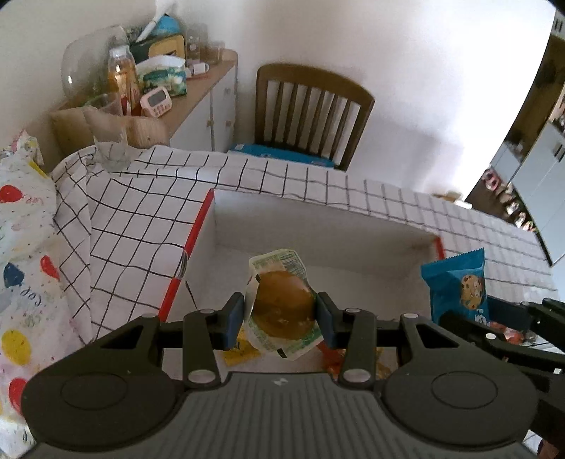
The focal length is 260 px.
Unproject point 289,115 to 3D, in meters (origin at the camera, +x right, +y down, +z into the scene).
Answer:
(0.037, -0.480, 0.981)

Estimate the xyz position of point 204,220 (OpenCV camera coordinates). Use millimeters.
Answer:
(-75, -15, 259)

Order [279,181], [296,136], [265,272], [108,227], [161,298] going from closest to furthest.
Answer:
[265,272], [161,298], [108,227], [279,181], [296,136]

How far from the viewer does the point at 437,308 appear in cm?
15.2

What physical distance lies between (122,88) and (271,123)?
0.693 m

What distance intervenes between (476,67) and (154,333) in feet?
4.027

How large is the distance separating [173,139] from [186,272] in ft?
1.246

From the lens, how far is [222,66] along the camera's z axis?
75.8 cm

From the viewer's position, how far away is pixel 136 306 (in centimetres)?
28.3

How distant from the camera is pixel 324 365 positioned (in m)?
0.270

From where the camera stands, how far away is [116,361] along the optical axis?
59mm

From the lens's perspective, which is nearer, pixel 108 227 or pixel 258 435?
pixel 258 435

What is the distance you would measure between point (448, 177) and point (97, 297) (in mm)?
1422

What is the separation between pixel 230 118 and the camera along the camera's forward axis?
929 mm

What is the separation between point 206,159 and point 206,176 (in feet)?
0.185

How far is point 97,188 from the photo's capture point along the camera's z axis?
0.361 m

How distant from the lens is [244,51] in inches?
31.66

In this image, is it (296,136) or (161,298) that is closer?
(161,298)

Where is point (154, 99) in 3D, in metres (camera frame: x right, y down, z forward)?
(-0.271, -0.293, 0.470)

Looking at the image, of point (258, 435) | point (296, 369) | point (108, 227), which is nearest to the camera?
point (258, 435)

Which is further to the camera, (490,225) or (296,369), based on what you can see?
(490,225)

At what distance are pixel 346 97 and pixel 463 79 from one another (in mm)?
527

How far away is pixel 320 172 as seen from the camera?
0.473 metres
